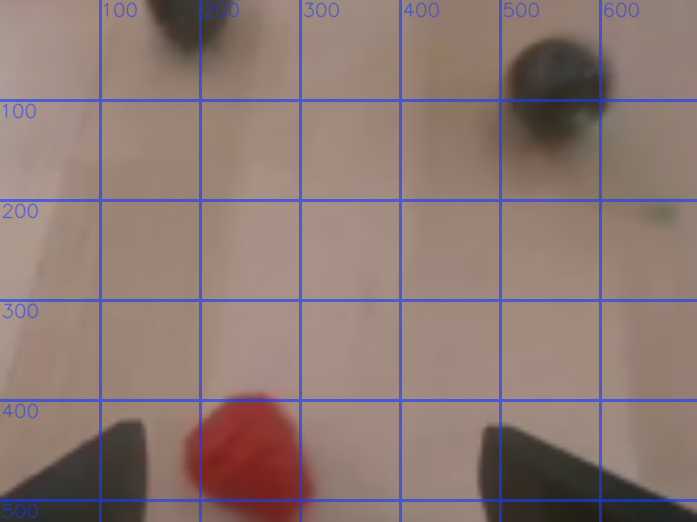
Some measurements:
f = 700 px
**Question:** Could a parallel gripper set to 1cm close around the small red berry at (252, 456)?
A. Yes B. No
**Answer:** B

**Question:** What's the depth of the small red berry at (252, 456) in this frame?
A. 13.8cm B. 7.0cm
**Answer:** A

